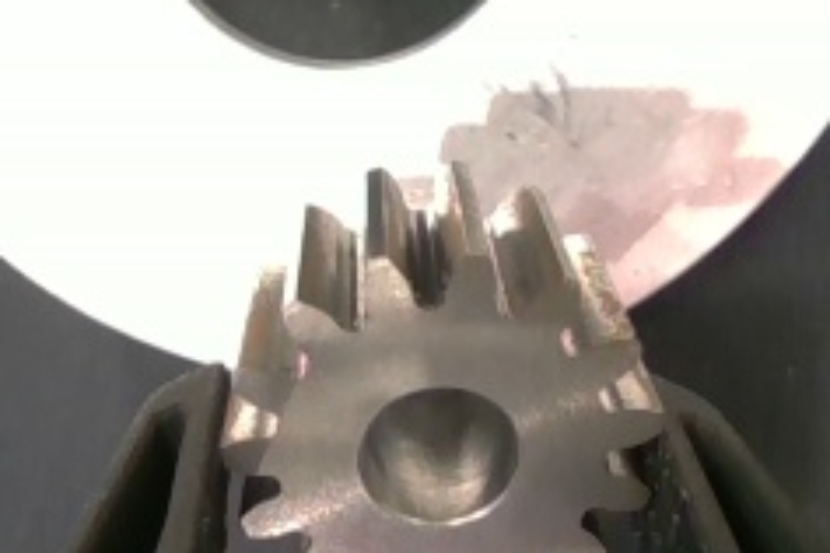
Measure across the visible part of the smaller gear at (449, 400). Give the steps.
True size ≈ 3.9 cm
Endpoints: (244, 359), (650, 440)
Size in the image = sqrt((650 - 244)^2 + (440 - 359)^2) = 414 px
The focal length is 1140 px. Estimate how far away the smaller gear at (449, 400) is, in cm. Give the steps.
Depth = focal length * true size / size in the image = 1140 * 3.9 / 414 = 10.7 cm
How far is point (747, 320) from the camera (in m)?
0.161
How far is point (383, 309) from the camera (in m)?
0.103
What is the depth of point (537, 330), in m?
0.103
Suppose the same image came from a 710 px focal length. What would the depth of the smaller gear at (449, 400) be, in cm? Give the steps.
Depth = focal length * true size / size in the image = 710 * 3.9 / 414 = 6.7 cm
